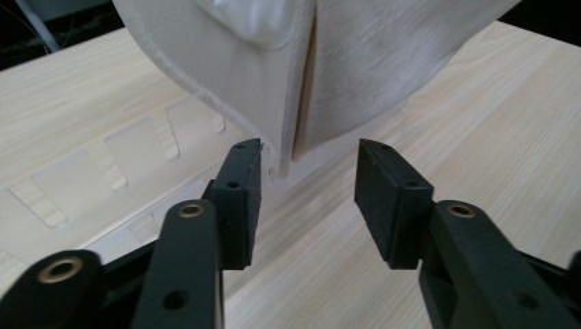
I need the actual distance from the point at (574, 176) to the point at (29, 162), not the on-screen one. Use a full sentence.

The distance from the point at (574, 176) to the point at (29, 162) is 17.4 inches.

Could you figure out which of the point at (574, 176) and the point at (18, 76) is farther away? Use a full sentence.

Of the point at (574, 176) and the point at (18, 76), the one with the larger depth is the point at (18, 76).

What depth does the camera see the point at (410, 176) at? Use a full sentence.

The estimated depth of the point at (410, 176) from the camera is 3.4 inches.

Depth ordering question: the point at (29, 162) in front of the point at (300, 211) relative to the camera? (yes/no)

No

